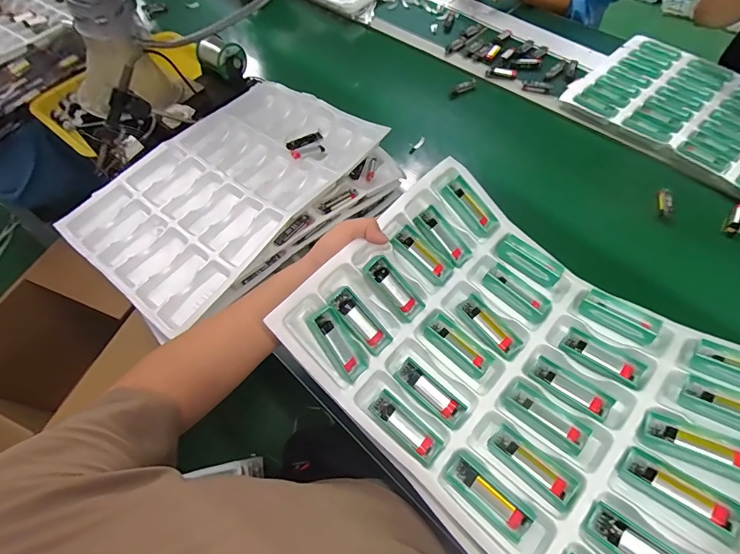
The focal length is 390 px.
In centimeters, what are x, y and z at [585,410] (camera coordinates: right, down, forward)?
(21.2, 13.1, 38.1)

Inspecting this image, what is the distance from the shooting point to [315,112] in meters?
0.711

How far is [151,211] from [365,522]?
21.27 inches

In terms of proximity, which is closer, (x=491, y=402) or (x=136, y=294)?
(x=491, y=402)

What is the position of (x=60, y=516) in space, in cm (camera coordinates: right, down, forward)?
(-16.4, 12.7, 20.4)

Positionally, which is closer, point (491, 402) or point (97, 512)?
point (97, 512)

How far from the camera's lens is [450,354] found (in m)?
0.430

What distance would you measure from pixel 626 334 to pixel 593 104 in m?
0.593

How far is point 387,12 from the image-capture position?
1098mm

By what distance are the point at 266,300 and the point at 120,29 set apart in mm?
587

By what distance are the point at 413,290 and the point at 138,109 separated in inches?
22.61

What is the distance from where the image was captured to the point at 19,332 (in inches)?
49.56

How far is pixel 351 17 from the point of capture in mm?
1091

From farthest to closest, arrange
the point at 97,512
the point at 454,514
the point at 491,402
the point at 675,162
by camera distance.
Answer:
the point at 675,162
the point at 491,402
the point at 454,514
the point at 97,512

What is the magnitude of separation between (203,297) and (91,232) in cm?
22.9

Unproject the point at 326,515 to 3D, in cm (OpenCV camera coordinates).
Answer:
(-3.6, 19.9, 32.2)

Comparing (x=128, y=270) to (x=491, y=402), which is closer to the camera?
(x=491, y=402)

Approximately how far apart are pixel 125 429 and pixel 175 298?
23.6cm

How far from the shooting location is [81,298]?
1312 mm

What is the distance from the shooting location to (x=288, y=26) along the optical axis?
48.25 inches

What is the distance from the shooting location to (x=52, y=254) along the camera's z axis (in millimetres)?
1223

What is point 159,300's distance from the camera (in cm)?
53.2

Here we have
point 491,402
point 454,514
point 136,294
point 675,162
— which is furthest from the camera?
point 675,162
